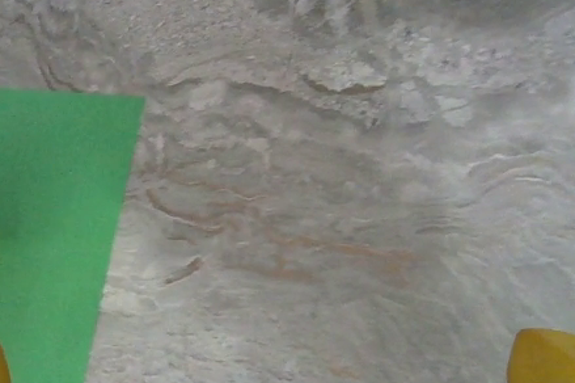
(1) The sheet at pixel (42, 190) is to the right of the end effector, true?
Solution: no
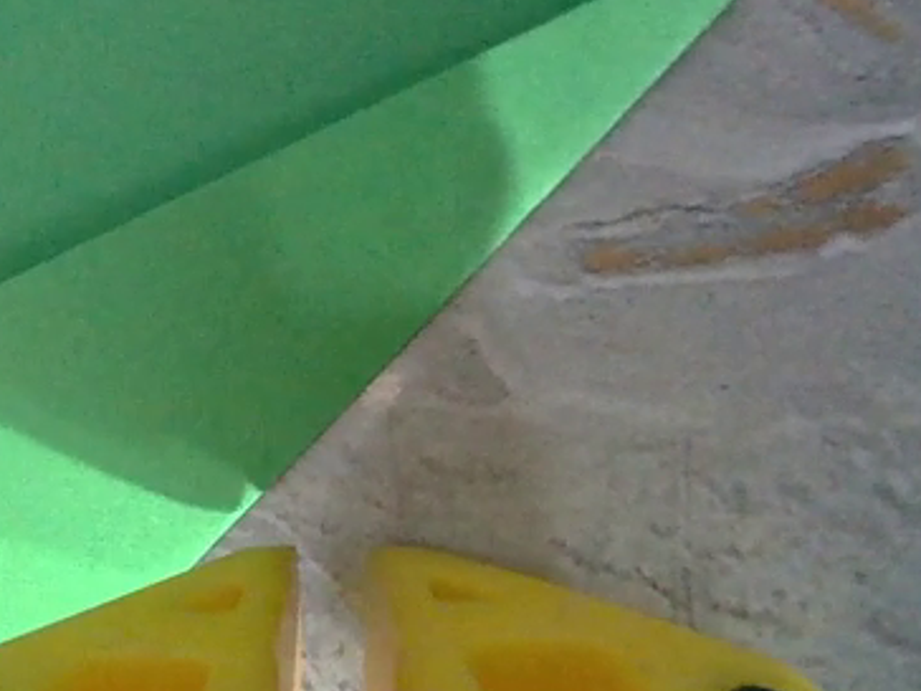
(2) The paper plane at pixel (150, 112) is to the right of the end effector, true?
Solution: no
